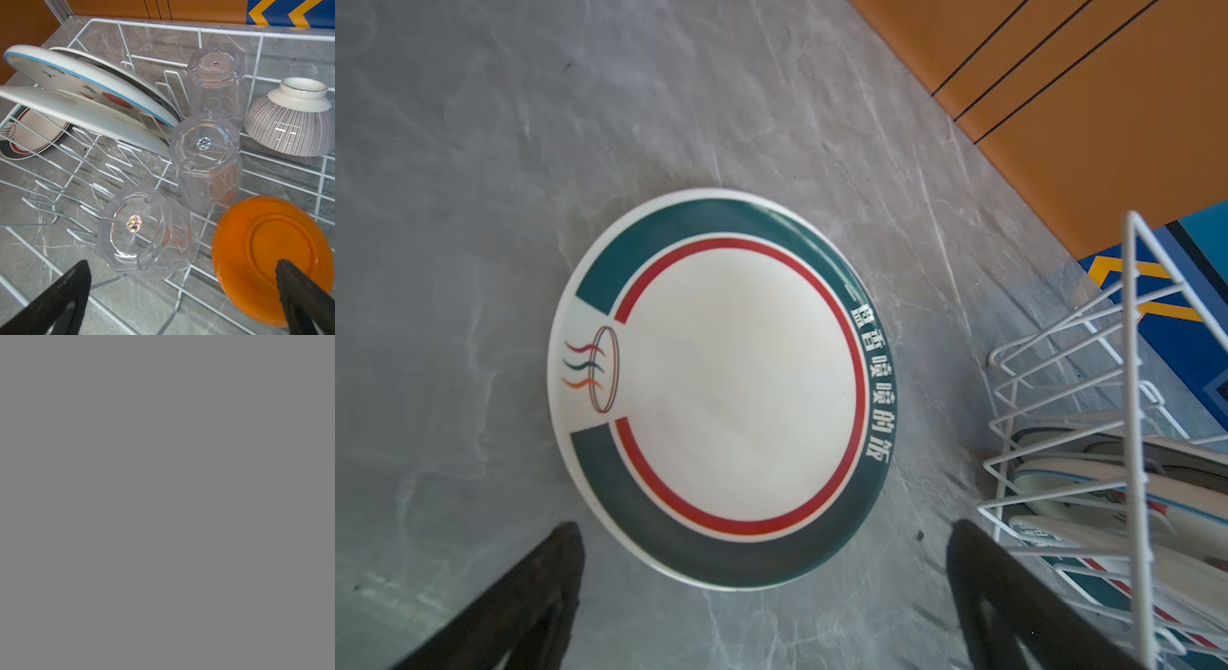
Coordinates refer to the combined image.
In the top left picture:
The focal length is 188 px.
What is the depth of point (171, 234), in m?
0.152
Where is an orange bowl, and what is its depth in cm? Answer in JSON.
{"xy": [263, 246], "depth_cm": 16.0}
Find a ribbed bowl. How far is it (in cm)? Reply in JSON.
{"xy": [293, 121], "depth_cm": 20.4}
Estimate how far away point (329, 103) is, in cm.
21.2
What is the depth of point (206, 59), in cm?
22.5
